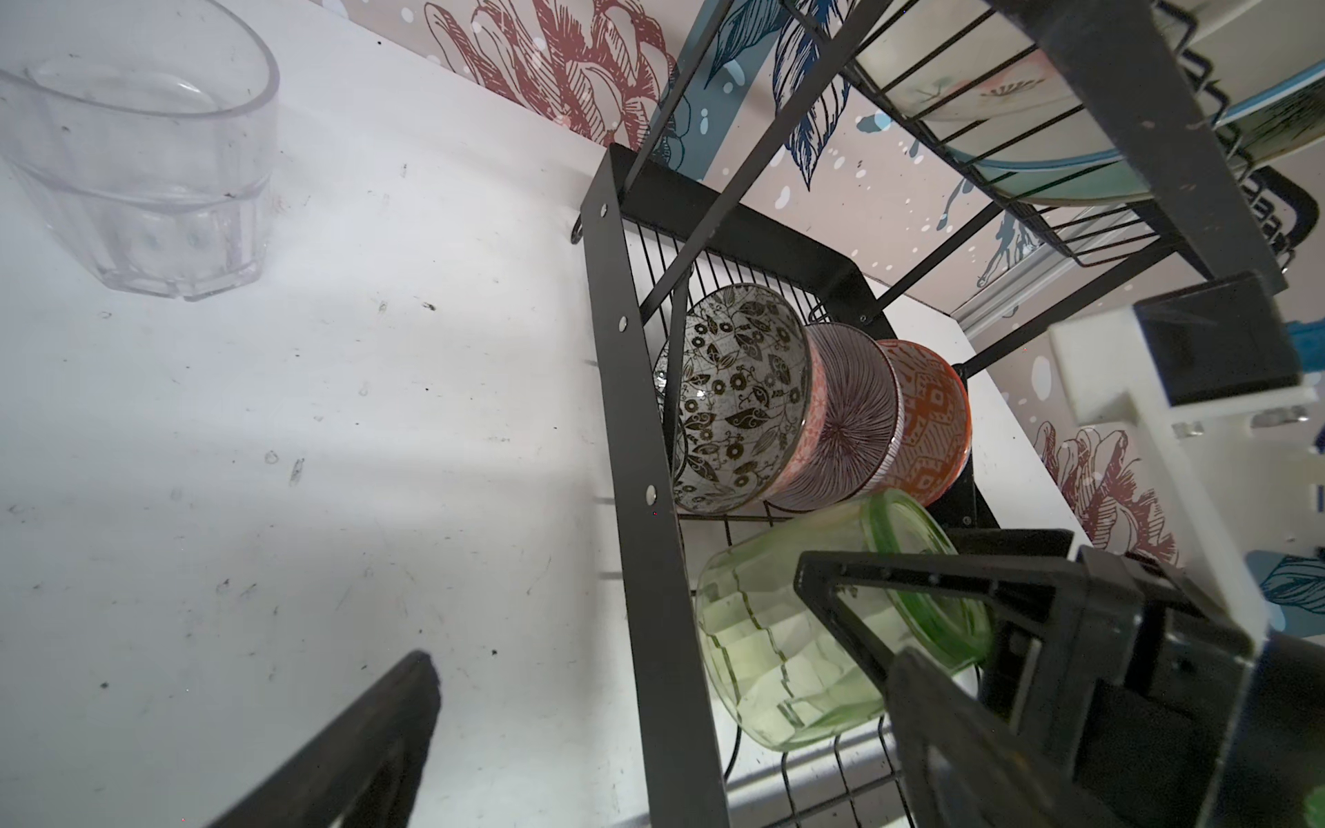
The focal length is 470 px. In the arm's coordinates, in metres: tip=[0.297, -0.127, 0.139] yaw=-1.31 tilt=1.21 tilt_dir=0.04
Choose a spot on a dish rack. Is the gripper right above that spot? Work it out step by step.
Dish rack: pixel (844, 786)
Where the gripper would land: (489, 744)
Gap right in the picture ≈ 0.169 m
Gap up in the picture ≈ -0.012 m
Picture right, in the arm's axes = (cos(yaw), sin(yaw)) = (cos(-1.31), sin(-1.31)) = (0.258, -0.966)
Picture up, in the arm's axes = (-sin(yaw), cos(yaw)) = (0.966, 0.258)
Move = gap right × picture right + gap up × picture up = 0.169 × (0.258, -0.966) + (-0.012) × (0.966, 0.258) = (0.032, -0.166) m
Target = tip + move = (0.297, -0.127) + (0.032, -0.166) = (0.329, -0.293) m
Distance to move = √(0.032² + (-0.166)²) = 0.169 m
Lined up (within 0.02 m)? 0.169 ≥ 0.02, so no
